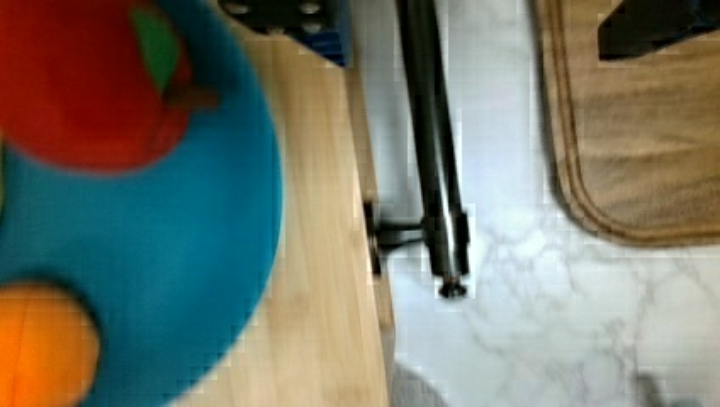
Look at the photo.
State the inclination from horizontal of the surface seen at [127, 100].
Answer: 63 degrees.
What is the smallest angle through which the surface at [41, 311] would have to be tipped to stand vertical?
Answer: 13 degrees.
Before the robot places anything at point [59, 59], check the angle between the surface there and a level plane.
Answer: 39 degrees.
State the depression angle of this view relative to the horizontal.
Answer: 83 degrees.
